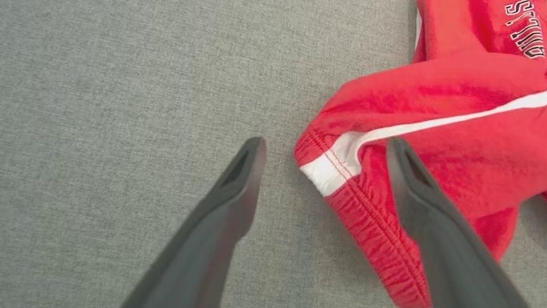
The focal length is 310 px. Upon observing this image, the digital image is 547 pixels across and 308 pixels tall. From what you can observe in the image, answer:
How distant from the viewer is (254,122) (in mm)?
188

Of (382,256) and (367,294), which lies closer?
(382,256)

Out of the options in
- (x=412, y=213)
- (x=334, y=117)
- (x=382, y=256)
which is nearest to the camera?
(x=412, y=213)

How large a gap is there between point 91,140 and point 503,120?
218 millimetres

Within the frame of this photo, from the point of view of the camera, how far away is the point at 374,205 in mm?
140

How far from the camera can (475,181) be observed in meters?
0.147

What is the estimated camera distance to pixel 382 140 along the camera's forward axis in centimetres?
14.4

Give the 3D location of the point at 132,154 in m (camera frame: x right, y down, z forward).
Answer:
(-0.077, -0.001, 0.179)

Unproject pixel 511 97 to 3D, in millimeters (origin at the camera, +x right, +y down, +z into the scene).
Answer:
(137, -32, 155)

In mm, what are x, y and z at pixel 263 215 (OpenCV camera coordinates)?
(-5, 35, 181)

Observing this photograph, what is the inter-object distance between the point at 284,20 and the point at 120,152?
131mm

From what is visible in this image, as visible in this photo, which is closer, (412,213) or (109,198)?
(412,213)

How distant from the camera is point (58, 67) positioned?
0.184 meters

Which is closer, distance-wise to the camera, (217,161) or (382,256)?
(382,256)

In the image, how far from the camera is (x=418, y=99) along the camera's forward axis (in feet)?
0.519

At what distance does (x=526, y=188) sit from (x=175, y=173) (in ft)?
0.623

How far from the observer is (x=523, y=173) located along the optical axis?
141mm

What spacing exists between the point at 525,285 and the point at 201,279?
0.234 meters

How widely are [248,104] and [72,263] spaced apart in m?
0.124

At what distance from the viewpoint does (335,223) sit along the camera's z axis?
184 millimetres

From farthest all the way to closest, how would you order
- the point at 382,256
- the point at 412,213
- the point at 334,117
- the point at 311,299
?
the point at 311,299, the point at 334,117, the point at 382,256, the point at 412,213

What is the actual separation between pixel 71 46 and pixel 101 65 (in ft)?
0.068

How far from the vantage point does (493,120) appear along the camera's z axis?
0.137m
